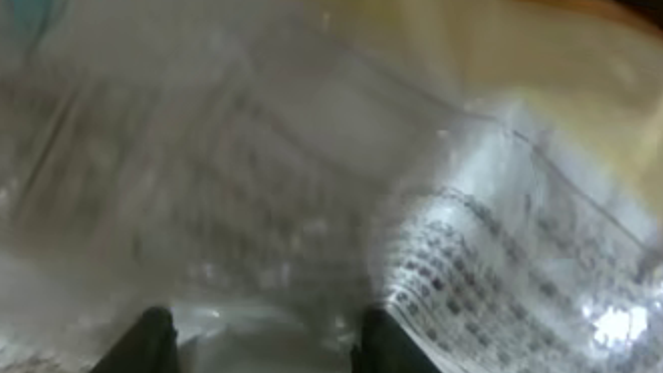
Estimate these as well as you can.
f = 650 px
* **Vertical TCP aim correction toward the crinkled printed bag at column 230, row 107 (wrist cam):** Up.
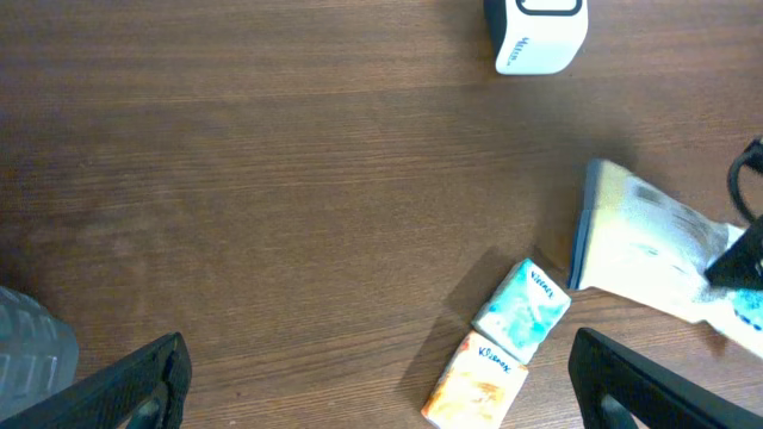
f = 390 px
* **Vertical TCP aim correction toward the scanner at column 538, row 33 (wrist cam):** Up.
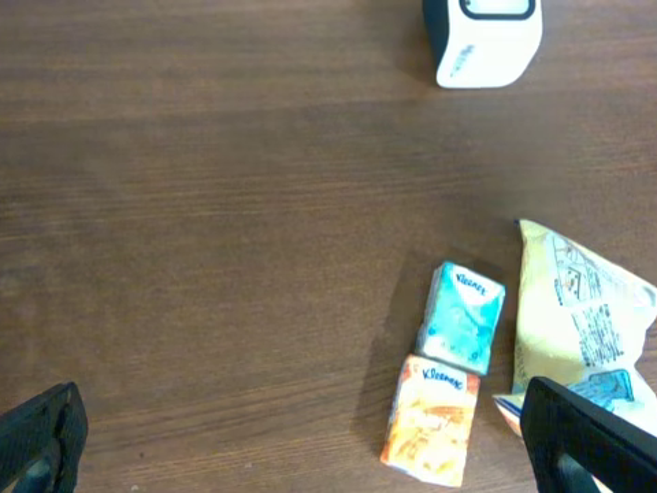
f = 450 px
* **Vertical TCP aim correction toward the scanner at column 486, row 39 (wrist cam):** Up.
